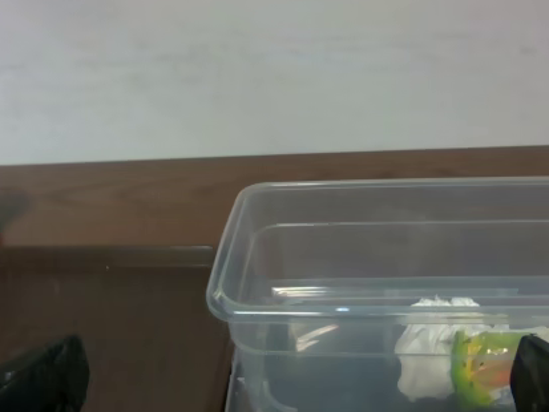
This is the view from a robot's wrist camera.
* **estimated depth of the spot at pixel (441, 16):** 20 in
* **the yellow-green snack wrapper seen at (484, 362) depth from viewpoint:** 10 in
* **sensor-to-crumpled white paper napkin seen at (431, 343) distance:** 10 in
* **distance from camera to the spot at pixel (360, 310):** 8 in
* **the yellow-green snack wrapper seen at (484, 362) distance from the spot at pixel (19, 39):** 25 in
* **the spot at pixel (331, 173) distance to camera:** 22 in
